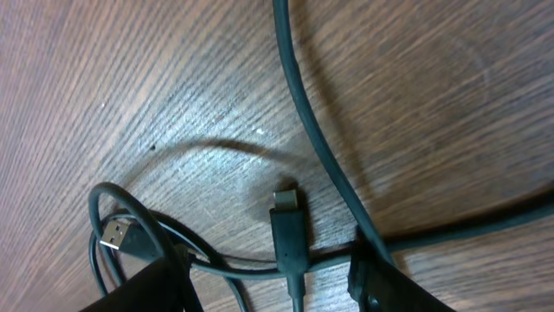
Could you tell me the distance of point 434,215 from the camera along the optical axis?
8.4 centimetres

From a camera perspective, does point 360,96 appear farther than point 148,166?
No

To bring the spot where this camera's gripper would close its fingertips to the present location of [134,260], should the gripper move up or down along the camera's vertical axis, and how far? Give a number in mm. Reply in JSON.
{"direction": "down", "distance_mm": 23}

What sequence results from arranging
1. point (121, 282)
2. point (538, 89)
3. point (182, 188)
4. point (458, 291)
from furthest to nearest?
point (121, 282) → point (182, 188) → point (458, 291) → point (538, 89)

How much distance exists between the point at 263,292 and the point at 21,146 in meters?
0.156

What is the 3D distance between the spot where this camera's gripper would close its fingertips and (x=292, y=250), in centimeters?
0.9

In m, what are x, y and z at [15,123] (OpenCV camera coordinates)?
(-0.141, -0.017, 0.151)

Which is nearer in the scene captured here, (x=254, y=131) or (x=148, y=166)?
(x=254, y=131)

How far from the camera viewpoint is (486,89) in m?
0.069

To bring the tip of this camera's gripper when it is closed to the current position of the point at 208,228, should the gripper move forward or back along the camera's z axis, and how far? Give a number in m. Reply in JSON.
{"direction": "forward", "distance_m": 0.029}

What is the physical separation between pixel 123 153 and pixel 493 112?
0.137m

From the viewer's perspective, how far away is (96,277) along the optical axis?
0.173 m

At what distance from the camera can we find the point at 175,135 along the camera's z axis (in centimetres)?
11.2

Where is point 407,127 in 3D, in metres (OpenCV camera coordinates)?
(0.037, -0.008, 0.079)

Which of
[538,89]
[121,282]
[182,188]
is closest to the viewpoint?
[538,89]

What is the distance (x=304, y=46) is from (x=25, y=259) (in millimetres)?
260

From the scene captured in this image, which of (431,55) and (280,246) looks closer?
(431,55)

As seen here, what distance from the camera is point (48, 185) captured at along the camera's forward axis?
0.161m

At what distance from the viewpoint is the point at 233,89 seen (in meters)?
0.095

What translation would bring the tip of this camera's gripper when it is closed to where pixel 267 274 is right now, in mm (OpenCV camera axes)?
(-2, 15, 22)

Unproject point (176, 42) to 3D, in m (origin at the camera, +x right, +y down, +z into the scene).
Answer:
(-0.034, -0.039, 0.096)

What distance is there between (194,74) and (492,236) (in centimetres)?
10.6

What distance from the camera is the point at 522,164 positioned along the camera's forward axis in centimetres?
7.1

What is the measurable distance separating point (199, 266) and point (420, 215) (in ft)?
0.313

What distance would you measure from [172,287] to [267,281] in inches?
2.08

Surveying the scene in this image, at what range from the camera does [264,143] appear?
0.320 feet

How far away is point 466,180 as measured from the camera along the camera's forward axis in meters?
0.078
